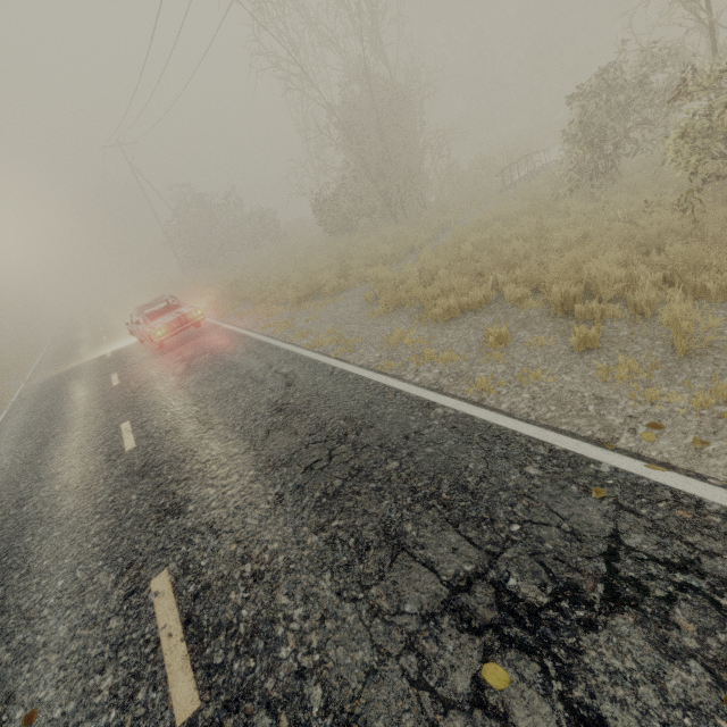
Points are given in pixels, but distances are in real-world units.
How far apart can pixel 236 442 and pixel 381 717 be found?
393 cm

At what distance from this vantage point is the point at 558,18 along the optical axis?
29234 millimetres

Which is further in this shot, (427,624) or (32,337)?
(32,337)

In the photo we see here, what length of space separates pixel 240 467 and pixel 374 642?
2.93m

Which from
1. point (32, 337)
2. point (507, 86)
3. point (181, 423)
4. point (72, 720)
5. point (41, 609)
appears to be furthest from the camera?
point (32, 337)

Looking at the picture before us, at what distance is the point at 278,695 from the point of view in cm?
242

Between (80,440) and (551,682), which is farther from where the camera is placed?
(80,440)

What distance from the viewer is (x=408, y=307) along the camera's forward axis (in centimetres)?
848

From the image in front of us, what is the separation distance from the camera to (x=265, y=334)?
34.1 ft

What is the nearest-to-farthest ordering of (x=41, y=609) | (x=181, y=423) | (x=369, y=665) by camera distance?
(x=369, y=665) → (x=41, y=609) → (x=181, y=423)

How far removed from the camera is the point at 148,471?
5.52 meters

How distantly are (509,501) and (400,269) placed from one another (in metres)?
10.2

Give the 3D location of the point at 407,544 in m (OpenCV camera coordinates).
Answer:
(0.37, 1.53, 3.07)

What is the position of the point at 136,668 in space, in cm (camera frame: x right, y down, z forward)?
(-182, 245, 292)

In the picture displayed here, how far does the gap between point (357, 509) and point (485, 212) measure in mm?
11658

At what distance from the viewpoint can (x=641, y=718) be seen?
5.98 feet

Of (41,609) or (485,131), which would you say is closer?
(41,609)

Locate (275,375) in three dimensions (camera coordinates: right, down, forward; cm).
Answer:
(-175, 24, 721)

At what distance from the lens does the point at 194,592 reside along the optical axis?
3352mm

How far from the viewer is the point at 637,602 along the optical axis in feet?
7.34

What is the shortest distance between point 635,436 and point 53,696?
5521 mm

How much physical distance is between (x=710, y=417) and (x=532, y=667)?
289 cm

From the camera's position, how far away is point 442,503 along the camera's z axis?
10.9 ft
